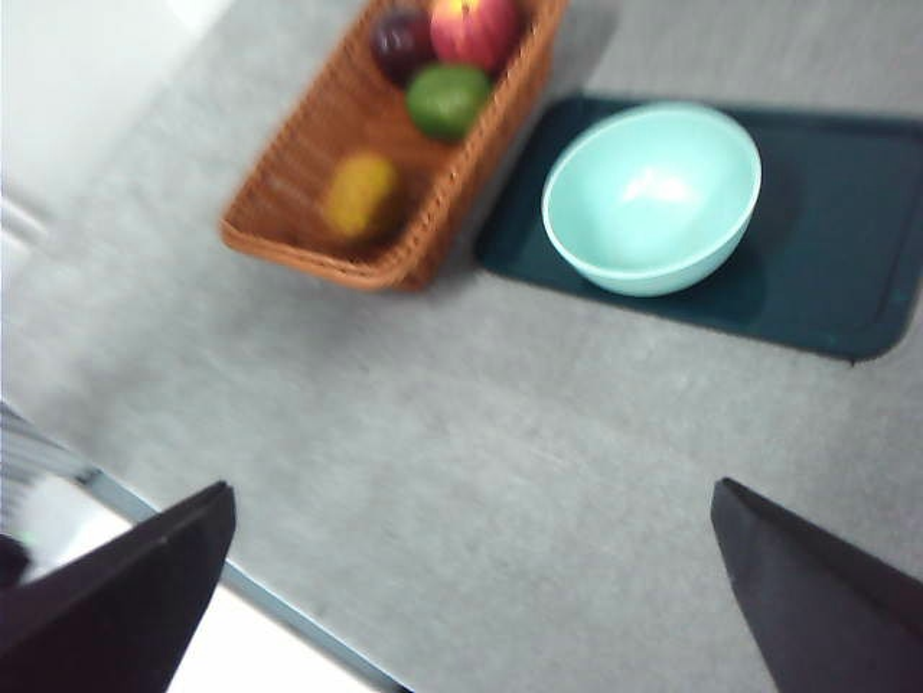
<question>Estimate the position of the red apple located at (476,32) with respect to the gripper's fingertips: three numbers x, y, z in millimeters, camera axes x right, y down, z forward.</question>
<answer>(2, -257, 352)</answer>
